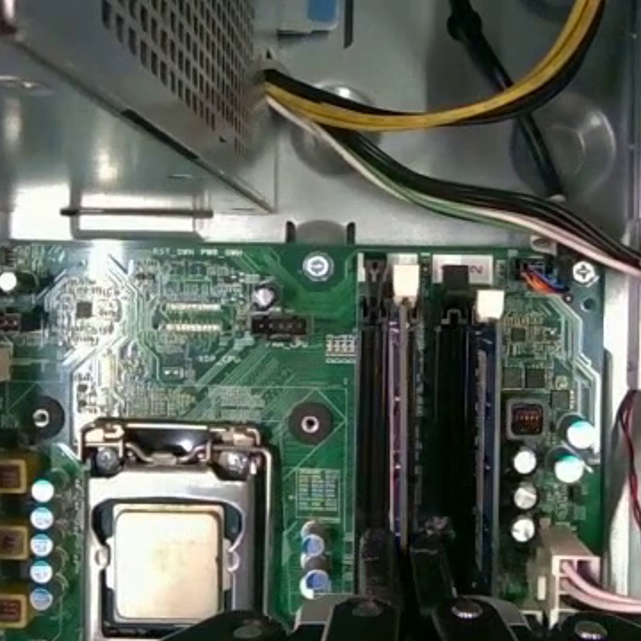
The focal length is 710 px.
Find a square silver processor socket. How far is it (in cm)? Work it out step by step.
Location: (166, 567)
Edges: (166, 504), (166, 624)
Size in pixels = 624 − 504 = 120 px
Physical size ≈ 3.3 cm
Depth = focal length × physical size ÷ size in pixels = 710 × 3.3 ÷ 120 = 19.5 cm
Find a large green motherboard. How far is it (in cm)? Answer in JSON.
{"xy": [73, 451], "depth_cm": 19.6}
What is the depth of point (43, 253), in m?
0.197
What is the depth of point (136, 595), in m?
0.191
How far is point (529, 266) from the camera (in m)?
0.186
